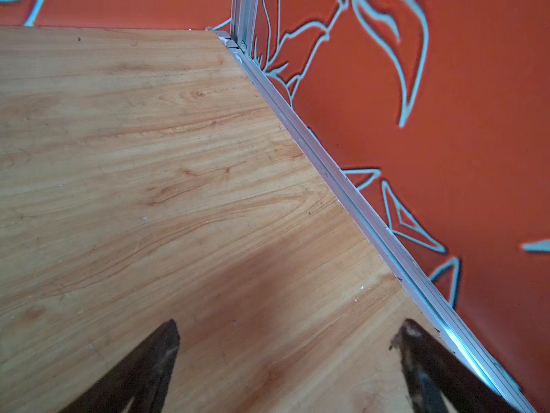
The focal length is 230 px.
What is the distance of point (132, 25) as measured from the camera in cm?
36.7

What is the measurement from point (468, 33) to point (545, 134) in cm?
10.1

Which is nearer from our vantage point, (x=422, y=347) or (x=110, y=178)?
(x=422, y=347)

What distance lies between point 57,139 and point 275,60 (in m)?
0.33

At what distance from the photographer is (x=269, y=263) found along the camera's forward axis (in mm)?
208

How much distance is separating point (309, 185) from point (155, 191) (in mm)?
158

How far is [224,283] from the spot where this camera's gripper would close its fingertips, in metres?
0.11

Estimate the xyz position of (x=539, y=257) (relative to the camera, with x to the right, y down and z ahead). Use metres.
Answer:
(0.239, 0.043, 0.196)

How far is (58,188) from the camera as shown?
0.664 feet

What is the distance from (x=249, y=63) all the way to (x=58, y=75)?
257mm

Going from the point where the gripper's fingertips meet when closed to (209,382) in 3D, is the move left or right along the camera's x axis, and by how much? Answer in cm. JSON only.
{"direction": "left", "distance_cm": 4.7}

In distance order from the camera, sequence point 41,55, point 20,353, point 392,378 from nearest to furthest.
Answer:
point 20,353 < point 392,378 < point 41,55

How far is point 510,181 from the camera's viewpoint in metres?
0.20

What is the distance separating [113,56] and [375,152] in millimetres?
360

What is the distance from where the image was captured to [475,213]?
227mm

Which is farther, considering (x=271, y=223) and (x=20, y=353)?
(x=271, y=223)

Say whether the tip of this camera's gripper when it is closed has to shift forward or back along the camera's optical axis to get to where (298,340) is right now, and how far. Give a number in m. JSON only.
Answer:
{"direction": "forward", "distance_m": 0.086}

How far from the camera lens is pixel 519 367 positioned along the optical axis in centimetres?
23.7

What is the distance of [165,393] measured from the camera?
90 millimetres

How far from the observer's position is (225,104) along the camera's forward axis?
30.6 cm

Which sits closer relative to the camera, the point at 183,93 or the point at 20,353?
the point at 20,353

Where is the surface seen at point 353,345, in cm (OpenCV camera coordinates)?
(6.5, 10.6, 18.8)

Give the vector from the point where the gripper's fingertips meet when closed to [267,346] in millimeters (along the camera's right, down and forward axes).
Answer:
(-9, 49, 80)

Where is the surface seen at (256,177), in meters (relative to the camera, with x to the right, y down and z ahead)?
(-0.020, -0.031, 0.255)

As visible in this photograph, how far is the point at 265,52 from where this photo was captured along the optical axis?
0.43m

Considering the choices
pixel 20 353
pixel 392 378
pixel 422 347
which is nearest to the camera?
pixel 422 347

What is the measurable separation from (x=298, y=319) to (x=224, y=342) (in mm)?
58
